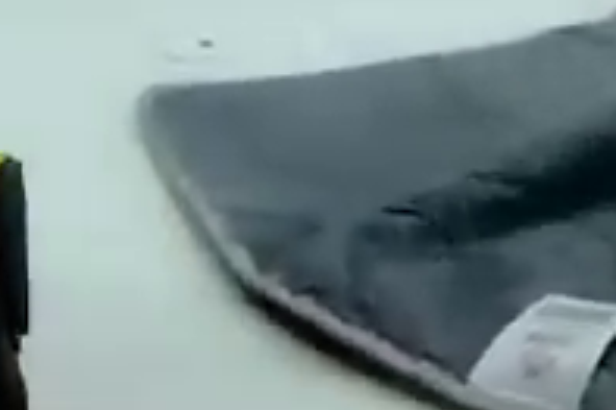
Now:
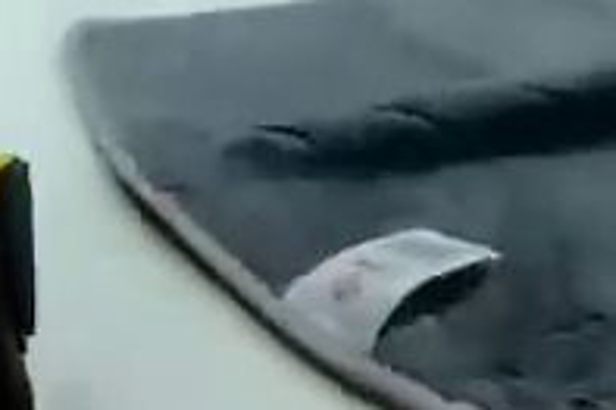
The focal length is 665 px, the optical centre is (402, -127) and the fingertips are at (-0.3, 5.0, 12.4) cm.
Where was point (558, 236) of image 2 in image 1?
out of view
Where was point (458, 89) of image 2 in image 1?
[535, 149]
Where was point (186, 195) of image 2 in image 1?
[311, 286]
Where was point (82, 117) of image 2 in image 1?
[168, 190]
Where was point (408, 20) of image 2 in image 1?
[481, 83]
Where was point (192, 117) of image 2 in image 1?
[289, 193]
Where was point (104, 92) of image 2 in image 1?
[191, 164]
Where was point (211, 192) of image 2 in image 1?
[336, 280]
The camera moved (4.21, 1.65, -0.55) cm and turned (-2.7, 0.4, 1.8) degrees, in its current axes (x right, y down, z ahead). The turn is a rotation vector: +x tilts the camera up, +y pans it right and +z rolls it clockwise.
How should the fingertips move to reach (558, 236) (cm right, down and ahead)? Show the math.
Same point in image 1: out of view, so can't triangulate
Estimated depth ≈ 16.8 cm
Right of the camera ≈ 4.5 cm
Down from the camera ≈ 10.5 cm
Offset = (right, down, depth) - fingertips = (4.5, 10.5, 16.8) - (-0.3, 5.0, 12.4) = (4.8, 5.5, 4.4) cm
Between the fingers? no
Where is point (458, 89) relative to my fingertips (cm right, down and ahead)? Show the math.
Same point in image 1: (535, 149)
Lens distortion: too large to triangulate
Estimated depth ≈ 22.8 cm
Right of the camera ≈ 2.0 cm
Down from the camera ≈ 7.7 cm
Offset = (right, down, depth) - fingertips = (2.0, 7.7, 22.8) - (-0.3, 5.0, 12.4) = (2.3, 2.7, 10.4) cm
Between the fingers? no
